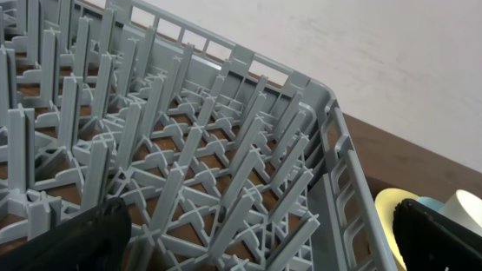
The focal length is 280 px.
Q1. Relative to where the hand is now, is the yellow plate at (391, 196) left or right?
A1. Right

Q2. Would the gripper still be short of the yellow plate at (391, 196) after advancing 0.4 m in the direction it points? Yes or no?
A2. No

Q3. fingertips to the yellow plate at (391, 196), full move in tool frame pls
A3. 0.199 m right; 0.224 m down; 0.255 m forward

